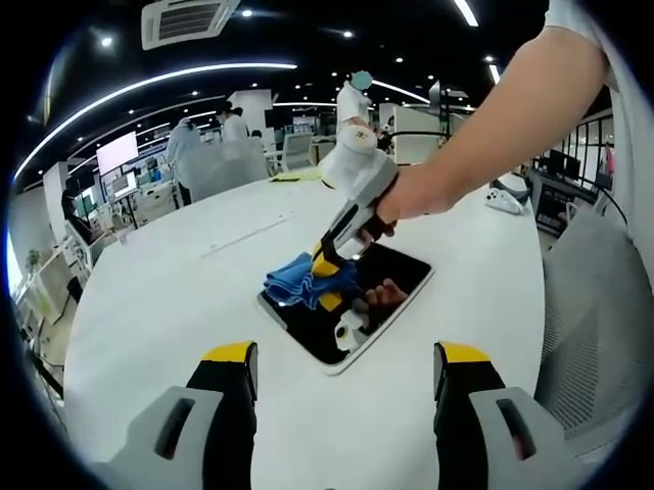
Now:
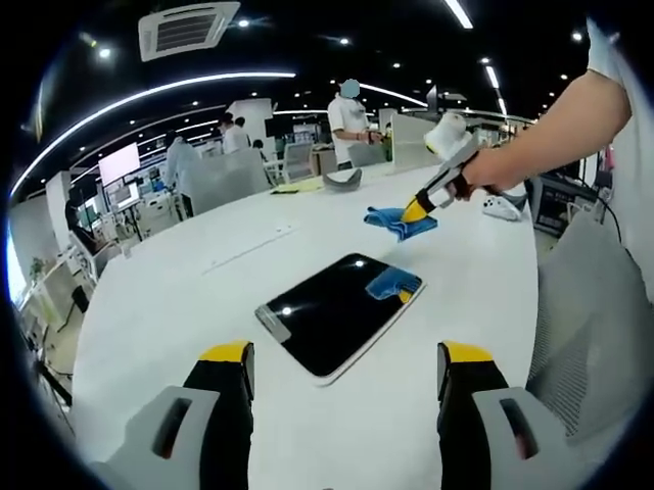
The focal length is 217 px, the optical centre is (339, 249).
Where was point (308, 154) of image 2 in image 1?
[307, 145]
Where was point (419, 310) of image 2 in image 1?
[426, 299]
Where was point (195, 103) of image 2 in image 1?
[195, 93]
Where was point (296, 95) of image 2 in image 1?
[297, 87]
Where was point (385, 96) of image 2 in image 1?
[387, 91]
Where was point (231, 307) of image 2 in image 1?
[228, 293]
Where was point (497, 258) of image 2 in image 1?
[501, 251]
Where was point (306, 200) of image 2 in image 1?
[306, 188]
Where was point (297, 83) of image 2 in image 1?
[299, 75]
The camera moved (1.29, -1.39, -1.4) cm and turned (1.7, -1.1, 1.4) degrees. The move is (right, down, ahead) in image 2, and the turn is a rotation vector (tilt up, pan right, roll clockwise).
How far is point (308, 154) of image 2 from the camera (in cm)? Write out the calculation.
Same point in image 1: (307, 145)
Lens distortion: too large to triangulate
Depth: about 287.9 cm
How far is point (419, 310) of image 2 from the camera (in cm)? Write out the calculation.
Same point in image 1: (426, 299)
Lens distortion: too large to triangulate
Depth: about 28.5 cm
